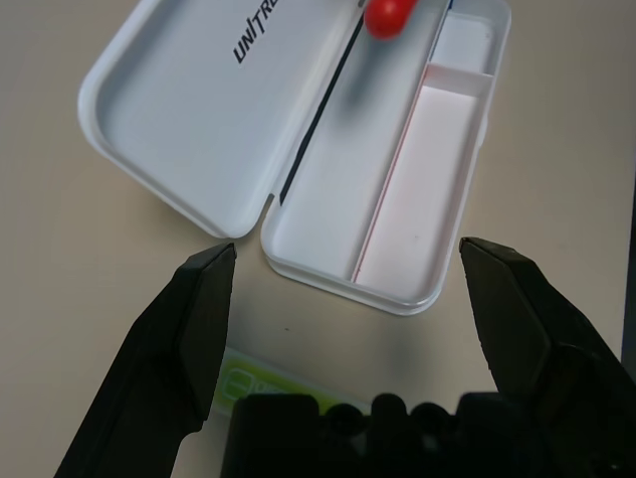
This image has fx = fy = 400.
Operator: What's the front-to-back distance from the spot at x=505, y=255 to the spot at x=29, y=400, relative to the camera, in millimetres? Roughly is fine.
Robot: 65 mm
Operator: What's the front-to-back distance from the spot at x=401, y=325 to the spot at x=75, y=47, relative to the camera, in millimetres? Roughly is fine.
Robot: 72 mm
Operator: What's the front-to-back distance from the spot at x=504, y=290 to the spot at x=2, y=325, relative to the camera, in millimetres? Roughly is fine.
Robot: 84 mm
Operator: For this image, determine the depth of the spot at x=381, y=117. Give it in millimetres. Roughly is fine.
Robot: 209 mm
